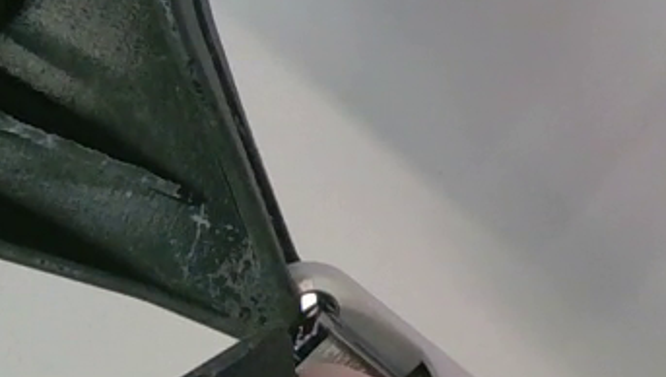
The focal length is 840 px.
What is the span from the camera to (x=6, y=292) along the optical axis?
31.2 cm

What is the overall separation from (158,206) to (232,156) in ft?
0.057

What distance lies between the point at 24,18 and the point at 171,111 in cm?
2.7

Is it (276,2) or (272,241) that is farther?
(276,2)

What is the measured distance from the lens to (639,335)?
0.916ft

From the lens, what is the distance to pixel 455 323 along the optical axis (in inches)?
11.39

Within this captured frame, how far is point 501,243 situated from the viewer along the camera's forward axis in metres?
0.297

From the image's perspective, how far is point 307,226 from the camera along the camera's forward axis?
0.308 meters

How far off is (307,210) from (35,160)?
0.151 meters

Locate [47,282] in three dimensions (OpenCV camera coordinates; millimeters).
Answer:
(-95, 33, 312)

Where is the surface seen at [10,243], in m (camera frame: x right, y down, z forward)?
(-0.056, 0.010, 0.164)

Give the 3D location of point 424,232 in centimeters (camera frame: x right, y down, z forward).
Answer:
(3.4, 1.6, 30.2)

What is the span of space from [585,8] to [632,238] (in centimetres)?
9.5

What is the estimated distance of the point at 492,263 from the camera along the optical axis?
0.295 metres

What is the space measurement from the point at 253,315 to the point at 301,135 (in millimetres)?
148

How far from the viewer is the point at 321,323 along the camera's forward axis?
179 mm

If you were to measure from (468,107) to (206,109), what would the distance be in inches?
6.75

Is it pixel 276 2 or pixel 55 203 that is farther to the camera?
pixel 276 2

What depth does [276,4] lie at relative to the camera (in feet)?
1.109

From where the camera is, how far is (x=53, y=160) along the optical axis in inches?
6.52
